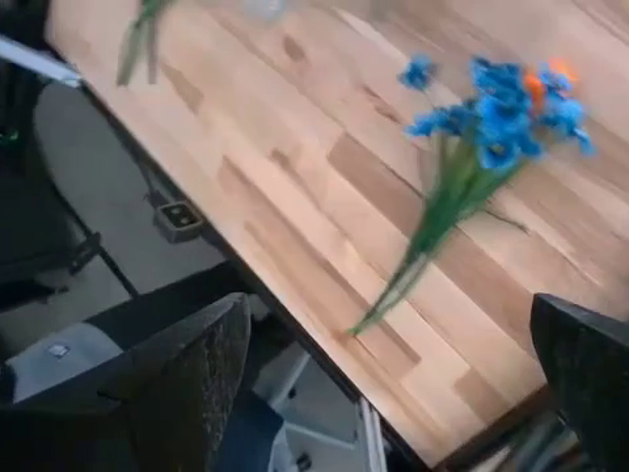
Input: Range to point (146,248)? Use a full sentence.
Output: Relative to the camera, point (146,248) sits at a depth of 2.228m.
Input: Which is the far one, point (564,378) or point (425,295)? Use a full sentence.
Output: Of point (564,378) and point (425,295), the more distant from the viewpoint is point (425,295).
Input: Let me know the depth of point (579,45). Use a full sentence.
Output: Measured from the camera, point (579,45) is 0.303m away.
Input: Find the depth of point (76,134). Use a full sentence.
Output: The camera is separated from point (76,134) by 2.367m.
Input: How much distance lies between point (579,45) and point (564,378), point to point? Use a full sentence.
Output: A straight line from point (579,45) to point (564,378) would be 0.316m long.
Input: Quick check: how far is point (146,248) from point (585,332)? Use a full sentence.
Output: Going straight from point (146,248) to point (585,332) covers 2.327m.
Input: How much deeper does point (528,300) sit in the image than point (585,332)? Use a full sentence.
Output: The range offset of point (528,300) beyond point (585,332) is 0.286m.
